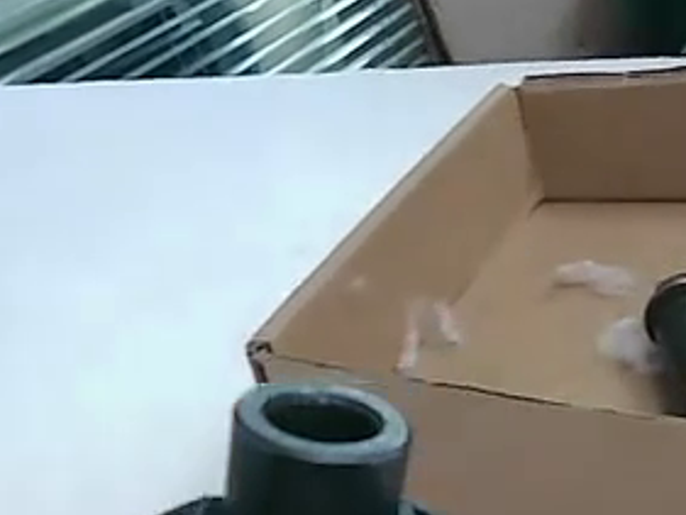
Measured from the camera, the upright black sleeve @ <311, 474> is 4 inches away.
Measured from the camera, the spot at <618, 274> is 12 inches away.
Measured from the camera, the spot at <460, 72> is 20 inches away.
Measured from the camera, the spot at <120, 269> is 16 inches away.
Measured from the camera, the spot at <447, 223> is 12 inches away.
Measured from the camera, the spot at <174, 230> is 17 inches away.
